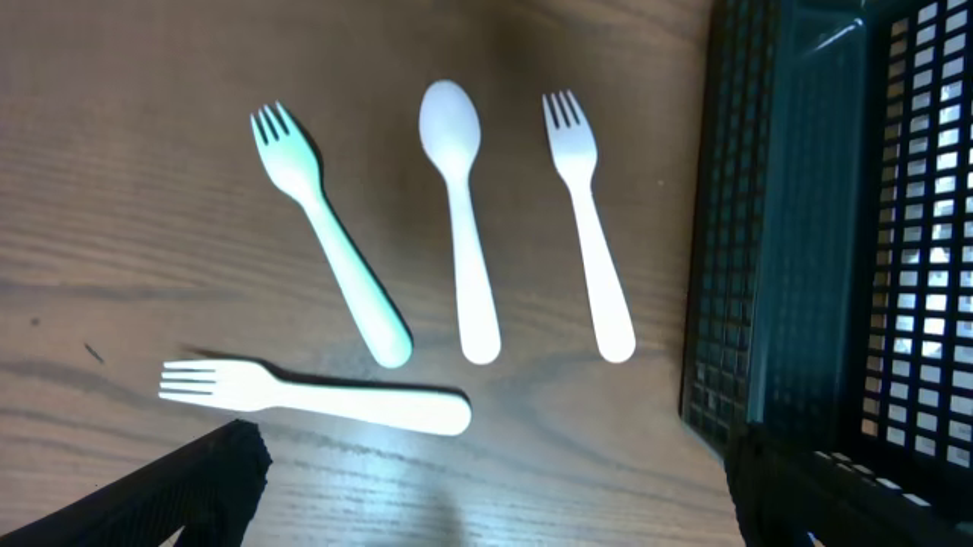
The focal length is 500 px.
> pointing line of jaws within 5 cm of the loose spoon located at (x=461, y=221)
Yep.
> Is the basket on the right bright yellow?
No, it's dark green.
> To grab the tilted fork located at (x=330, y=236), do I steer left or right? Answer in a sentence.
For the tilted fork located at (x=330, y=236), it's left.
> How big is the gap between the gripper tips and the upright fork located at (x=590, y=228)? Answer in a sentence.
That's about 21.0 cm.
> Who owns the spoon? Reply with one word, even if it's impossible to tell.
Unknown
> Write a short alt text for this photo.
Pale cutlery lies on a brown wood-grain surface beside a mesh-sided basket, with dark gripper fingers at the bottom edge.
